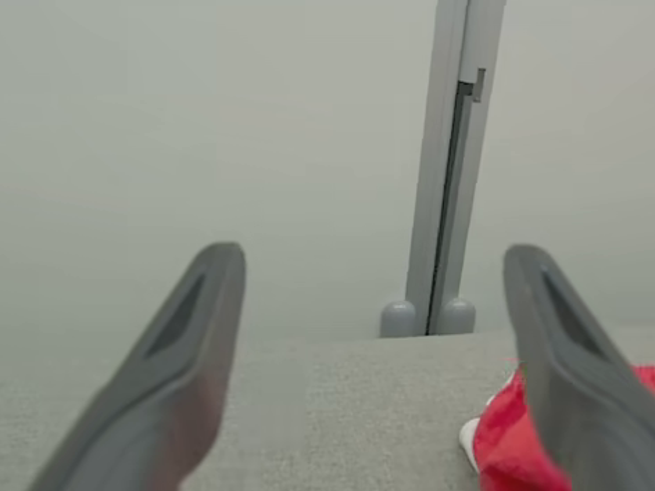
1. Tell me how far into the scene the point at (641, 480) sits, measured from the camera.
It's roughly 2.6 inches from the lens.
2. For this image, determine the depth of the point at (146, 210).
Roughly 26.6 inches from the viewpoint.
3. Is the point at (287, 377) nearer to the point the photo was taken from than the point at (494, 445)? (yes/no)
No
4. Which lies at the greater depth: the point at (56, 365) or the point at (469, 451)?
The point at (56, 365) is more distant.
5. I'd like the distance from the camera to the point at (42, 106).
Roughly 24.7 inches from the viewpoint.
